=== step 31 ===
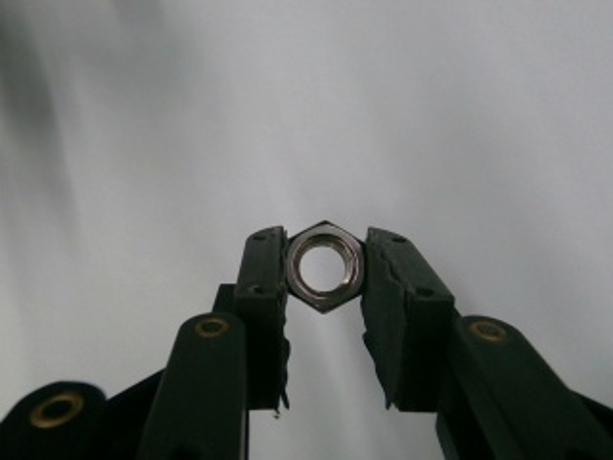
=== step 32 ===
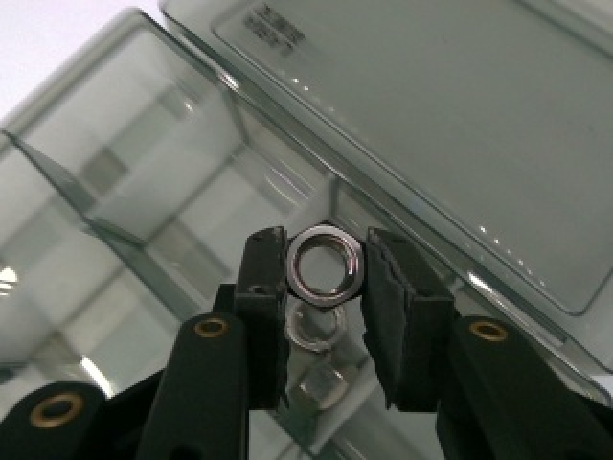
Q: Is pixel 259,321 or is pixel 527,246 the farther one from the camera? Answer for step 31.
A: pixel 527,246
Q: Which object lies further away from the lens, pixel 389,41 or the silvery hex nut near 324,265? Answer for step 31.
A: pixel 389,41
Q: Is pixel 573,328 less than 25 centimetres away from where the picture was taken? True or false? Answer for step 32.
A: true
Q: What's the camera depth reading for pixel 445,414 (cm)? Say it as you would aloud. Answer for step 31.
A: seven centimetres
